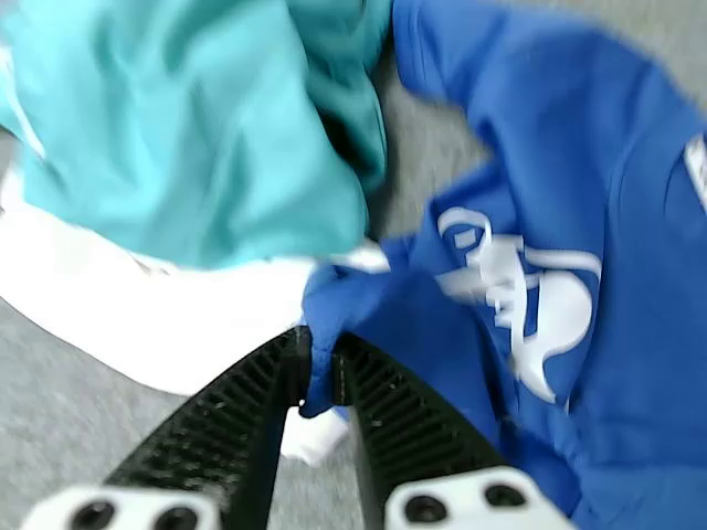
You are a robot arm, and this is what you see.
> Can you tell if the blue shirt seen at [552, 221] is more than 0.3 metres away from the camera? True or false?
False
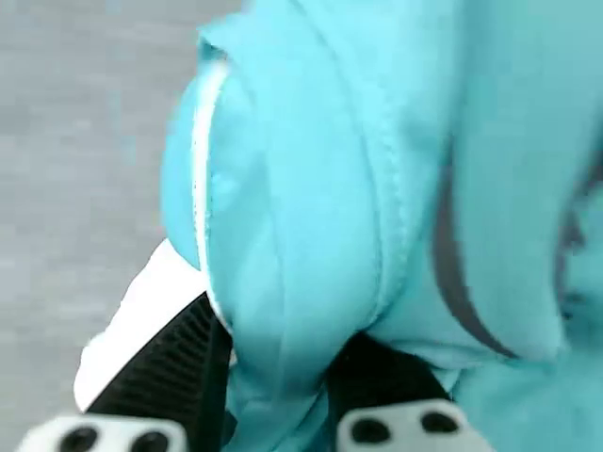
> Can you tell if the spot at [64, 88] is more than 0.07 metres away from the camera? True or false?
True
